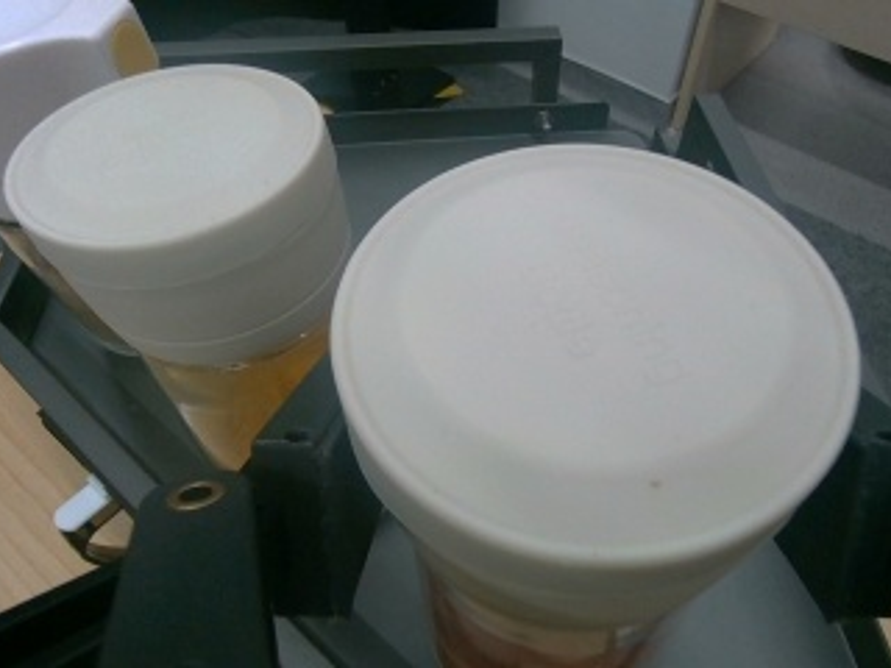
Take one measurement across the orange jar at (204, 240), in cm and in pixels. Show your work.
Real span ≈ 5.3 cm
Opposite edges: (106, 323), (328, 137)
Span in the image = √((328 - 106)² + (323 - 137)²) = 290 px
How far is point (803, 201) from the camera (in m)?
1.32
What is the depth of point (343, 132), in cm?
30.3
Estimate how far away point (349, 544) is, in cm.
7.8
